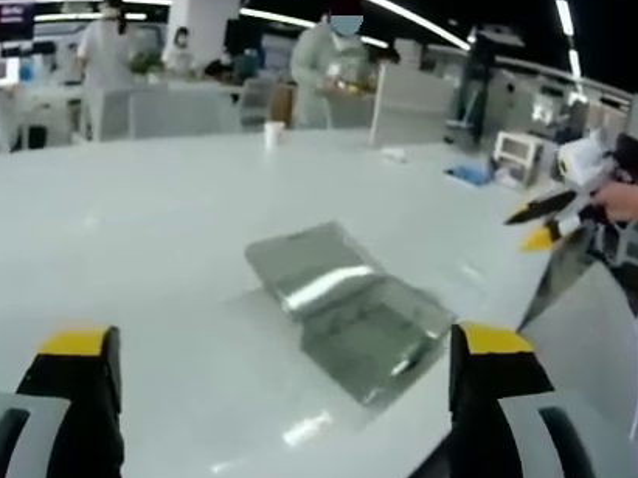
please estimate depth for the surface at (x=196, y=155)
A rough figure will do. roughly 38 inches
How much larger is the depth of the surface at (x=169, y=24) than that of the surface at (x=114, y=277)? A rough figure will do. roughly 160 inches
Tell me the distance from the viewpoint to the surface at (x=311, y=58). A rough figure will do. roughly 62 inches
